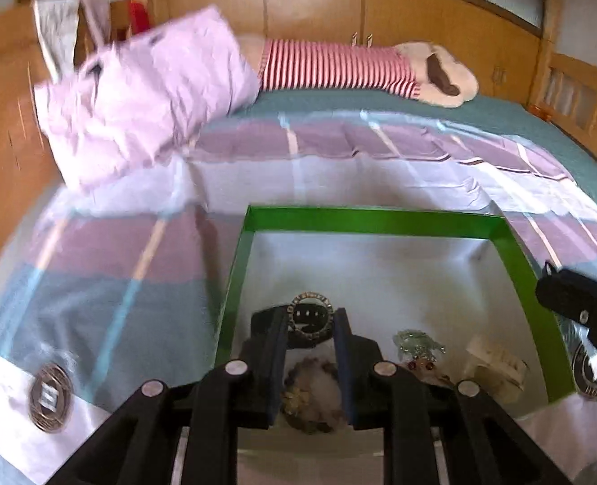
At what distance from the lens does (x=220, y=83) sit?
1.799 ft

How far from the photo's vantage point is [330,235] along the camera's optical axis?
276 millimetres

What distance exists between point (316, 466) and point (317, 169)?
400 millimetres

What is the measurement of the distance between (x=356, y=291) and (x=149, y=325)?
0.217m

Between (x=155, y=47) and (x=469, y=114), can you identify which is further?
(x=469, y=114)

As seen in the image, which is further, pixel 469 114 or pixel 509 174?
pixel 469 114

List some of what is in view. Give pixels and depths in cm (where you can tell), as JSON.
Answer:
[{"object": "beaded bracelet", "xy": [311, 399]}, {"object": "black watch", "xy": [309, 325], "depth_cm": 12.7}, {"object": "pink pillow", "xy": [147, 94], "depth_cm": 42.1}]

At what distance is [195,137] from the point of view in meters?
0.535

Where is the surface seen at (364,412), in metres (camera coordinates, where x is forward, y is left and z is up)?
(0.064, -0.018, -0.047)

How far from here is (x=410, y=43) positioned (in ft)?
2.560

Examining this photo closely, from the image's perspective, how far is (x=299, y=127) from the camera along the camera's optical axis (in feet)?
1.795

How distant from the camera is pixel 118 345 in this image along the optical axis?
0.225 m

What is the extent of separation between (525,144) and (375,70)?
52.8cm

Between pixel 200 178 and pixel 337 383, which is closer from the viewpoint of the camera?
pixel 337 383

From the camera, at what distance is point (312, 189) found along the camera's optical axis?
1.312 feet

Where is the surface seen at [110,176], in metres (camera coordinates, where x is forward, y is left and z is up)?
(0.424, 0.354, 0.124)

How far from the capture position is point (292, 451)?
6.63 inches

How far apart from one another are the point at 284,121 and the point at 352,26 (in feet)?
2.288
